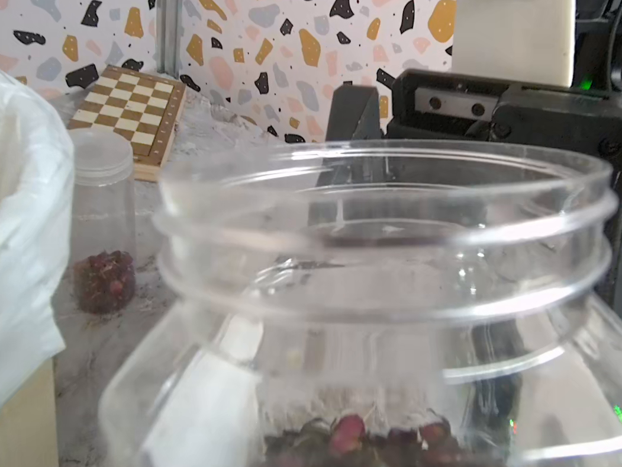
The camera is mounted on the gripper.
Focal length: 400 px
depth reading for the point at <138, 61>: 82.5 centimeters
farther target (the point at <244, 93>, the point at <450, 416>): The point at <244, 93>
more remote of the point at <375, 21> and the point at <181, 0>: The point at <181, 0>
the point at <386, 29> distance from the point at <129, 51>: 47.3 centimeters
